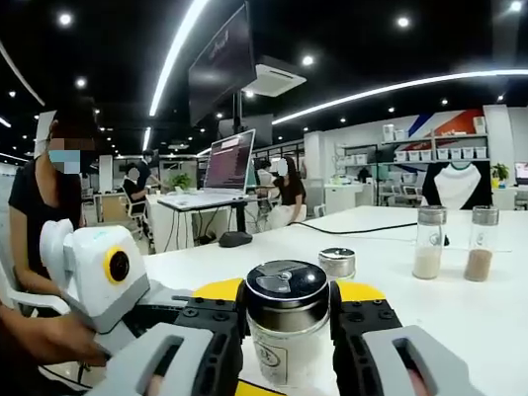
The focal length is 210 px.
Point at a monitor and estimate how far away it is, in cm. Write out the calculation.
Location: (229, 153)
Edges: (224, 189), (233, 135)
Size in pixels = √((233 − 224)² + (189 − 135)²) = 55 px
Actual size ≈ 22.2 cm
Depth = focal length × actual size / size in pixels = 210 × 22.2 / 55 = 84.8 cm
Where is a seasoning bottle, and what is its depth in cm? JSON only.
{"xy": [432, 216], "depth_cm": 27.1}
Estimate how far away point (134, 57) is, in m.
2.021
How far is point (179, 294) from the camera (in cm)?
14.9
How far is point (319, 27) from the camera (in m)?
2.089
